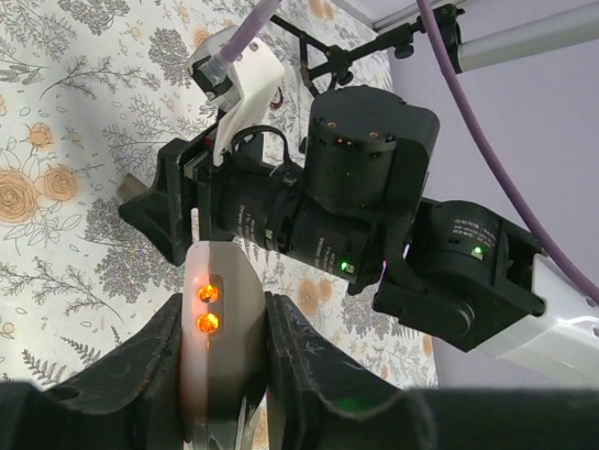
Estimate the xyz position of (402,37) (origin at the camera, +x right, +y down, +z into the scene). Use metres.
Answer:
(0.118, -0.219, 0.581)

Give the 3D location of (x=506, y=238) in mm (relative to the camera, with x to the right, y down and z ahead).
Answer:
(124, 8, 303)

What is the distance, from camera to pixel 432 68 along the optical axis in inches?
36.45

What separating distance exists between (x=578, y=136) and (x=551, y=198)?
0.327ft

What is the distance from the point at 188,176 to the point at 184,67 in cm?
23.1

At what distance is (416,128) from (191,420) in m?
0.192

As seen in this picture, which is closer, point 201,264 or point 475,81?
point 201,264

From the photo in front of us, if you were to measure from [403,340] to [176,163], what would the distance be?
0.594 metres

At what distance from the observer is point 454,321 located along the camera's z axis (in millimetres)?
276

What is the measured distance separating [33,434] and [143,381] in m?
0.044

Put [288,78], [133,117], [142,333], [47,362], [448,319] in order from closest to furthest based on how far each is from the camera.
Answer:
[142,333] < [448,319] < [47,362] < [133,117] < [288,78]

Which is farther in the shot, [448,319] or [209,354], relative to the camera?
[448,319]

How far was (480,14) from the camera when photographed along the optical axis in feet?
2.885

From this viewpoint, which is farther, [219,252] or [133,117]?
[133,117]

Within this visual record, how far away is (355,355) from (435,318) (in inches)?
15.75

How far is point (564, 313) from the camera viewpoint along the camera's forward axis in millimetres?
284

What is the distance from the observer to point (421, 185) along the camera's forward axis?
260 millimetres

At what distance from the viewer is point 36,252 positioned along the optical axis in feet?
1.056

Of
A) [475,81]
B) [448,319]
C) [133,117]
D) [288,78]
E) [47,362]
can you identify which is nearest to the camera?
[448,319]

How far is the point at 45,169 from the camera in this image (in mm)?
340

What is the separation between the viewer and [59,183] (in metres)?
0.347

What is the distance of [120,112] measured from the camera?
407 millimetres

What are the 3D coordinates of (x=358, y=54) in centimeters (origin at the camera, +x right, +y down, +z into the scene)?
(7.1, -21.2, 61.2)
